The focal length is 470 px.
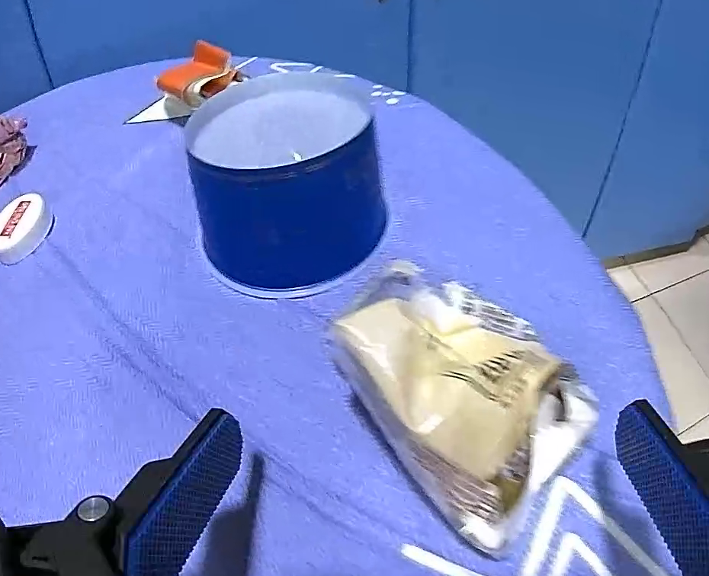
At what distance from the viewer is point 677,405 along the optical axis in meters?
0.701

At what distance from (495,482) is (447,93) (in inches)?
19.38

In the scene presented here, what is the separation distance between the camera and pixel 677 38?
19.24 inches

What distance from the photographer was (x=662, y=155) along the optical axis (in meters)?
0.686

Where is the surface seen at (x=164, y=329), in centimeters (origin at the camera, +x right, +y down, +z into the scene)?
(-7.2, 1.6, 16.6)

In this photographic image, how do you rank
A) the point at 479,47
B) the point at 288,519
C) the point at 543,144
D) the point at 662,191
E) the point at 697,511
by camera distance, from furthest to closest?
the point at 662,191 → the point at 543,144 → the point at 479,47 → the point at 288,519 → the point at 697,511

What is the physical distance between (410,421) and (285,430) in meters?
0.051

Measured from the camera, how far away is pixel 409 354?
0.109 meters

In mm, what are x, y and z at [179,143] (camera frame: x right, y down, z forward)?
(-101, -80, 245)

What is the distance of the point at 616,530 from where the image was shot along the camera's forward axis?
109 mm

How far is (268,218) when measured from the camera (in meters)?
0.151

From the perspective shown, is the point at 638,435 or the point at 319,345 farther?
the point at 319,345

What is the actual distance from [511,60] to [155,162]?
1.429 ft

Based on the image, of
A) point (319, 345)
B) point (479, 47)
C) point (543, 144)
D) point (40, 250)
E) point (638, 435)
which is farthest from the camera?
point (543, 144)

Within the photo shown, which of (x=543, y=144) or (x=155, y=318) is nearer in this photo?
(x=155, y=318)

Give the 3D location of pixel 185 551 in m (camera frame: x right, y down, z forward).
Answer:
(-0.037, 0.054, 0.082)

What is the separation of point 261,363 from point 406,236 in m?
0.077

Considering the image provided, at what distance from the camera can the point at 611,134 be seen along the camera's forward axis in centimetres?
62.1

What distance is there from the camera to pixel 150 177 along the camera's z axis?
0.742 ft

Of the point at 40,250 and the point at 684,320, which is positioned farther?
the point at 684,320

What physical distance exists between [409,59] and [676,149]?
570 mm

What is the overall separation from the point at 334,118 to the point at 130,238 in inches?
4.37

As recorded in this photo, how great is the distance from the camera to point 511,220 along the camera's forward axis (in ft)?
0.627
